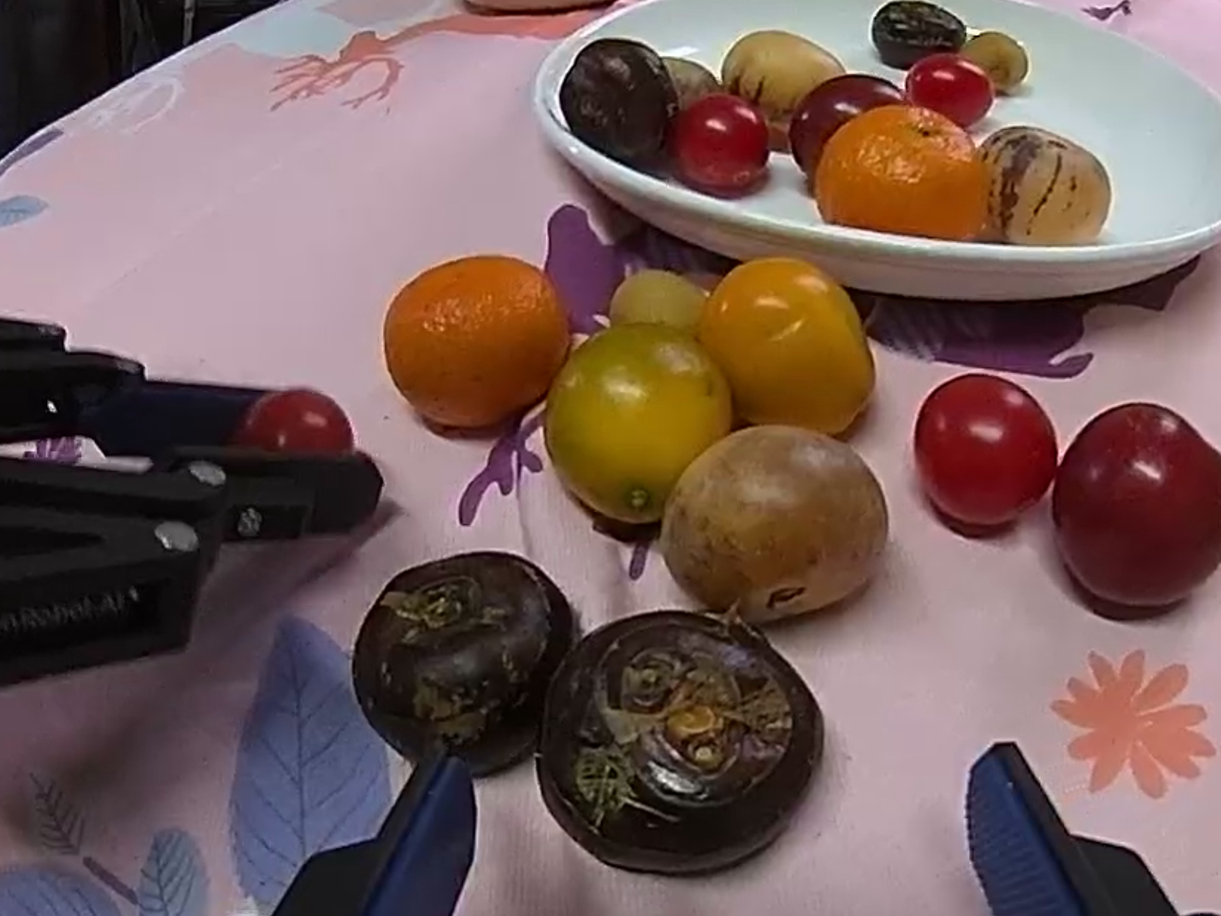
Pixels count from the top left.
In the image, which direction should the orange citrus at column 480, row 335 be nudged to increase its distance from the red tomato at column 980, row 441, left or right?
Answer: left
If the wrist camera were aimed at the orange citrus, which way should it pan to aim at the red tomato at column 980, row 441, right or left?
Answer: right
